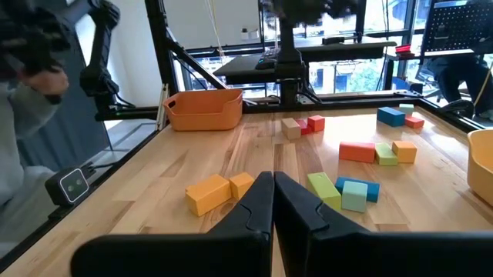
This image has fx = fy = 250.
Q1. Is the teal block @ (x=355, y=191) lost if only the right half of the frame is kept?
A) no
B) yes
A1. A)

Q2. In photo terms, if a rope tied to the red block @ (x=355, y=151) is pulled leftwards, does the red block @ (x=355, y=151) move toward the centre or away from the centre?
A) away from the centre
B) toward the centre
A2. B)

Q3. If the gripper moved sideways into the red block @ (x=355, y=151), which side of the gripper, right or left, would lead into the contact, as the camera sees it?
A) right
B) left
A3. A)

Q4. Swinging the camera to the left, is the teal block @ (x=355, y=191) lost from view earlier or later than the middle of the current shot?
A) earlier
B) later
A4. A)

